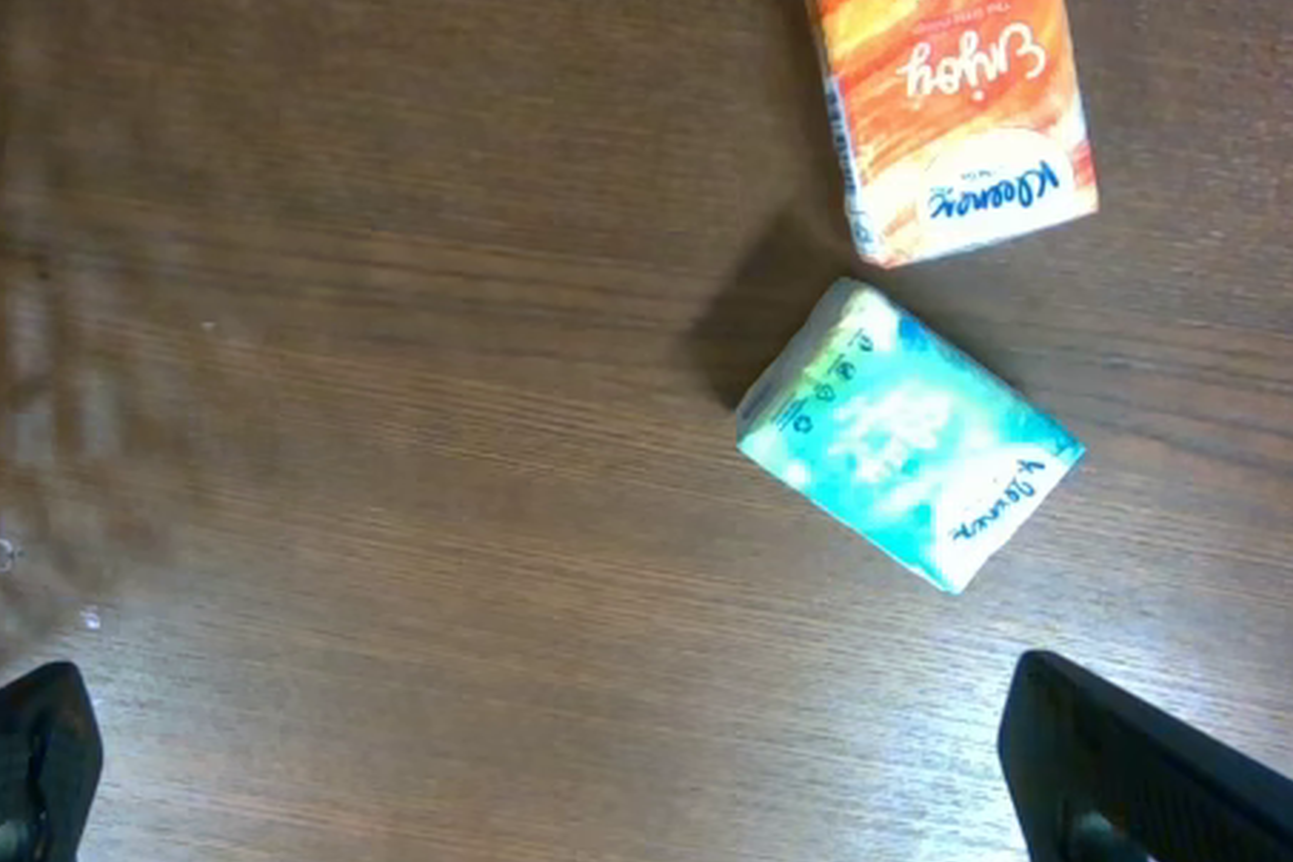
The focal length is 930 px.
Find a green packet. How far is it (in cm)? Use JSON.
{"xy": [880, 421], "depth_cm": 23.5}
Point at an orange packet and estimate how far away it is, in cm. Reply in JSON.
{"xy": [937, 7], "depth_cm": 21.1}
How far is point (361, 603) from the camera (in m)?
0.291
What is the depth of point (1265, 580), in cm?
26.8
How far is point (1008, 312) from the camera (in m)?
0.255
